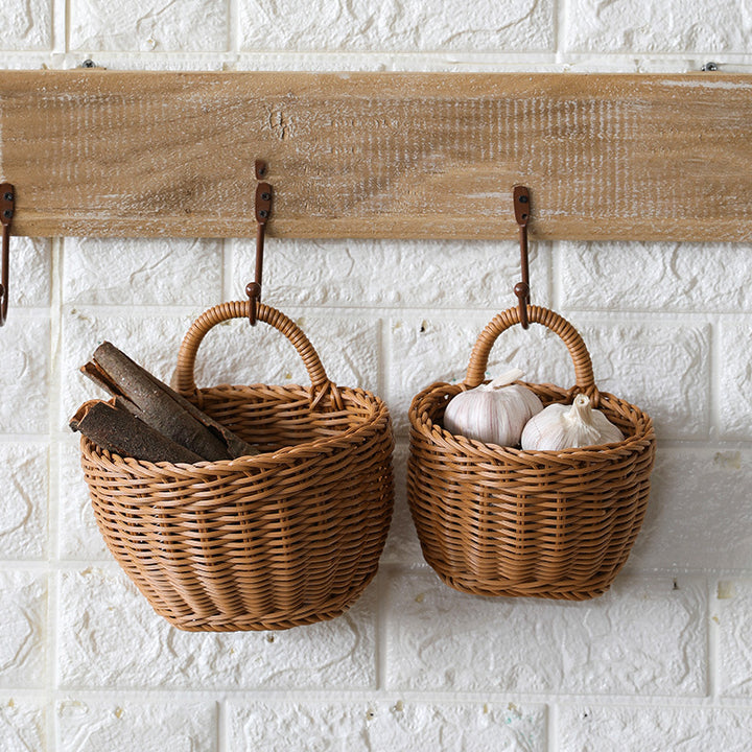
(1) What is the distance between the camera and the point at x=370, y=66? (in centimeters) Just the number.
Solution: 78.6
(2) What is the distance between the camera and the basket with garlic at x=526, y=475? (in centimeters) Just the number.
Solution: 67.3
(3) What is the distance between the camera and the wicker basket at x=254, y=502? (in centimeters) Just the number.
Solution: 65.8
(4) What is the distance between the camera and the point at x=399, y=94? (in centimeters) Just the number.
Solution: 76.7
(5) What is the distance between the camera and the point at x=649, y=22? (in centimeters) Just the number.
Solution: 78.4
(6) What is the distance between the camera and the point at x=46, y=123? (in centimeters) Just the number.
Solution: 76.8
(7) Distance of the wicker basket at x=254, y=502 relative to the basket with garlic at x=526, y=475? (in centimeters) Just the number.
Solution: 15.4
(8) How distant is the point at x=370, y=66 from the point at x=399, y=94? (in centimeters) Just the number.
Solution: 3.5
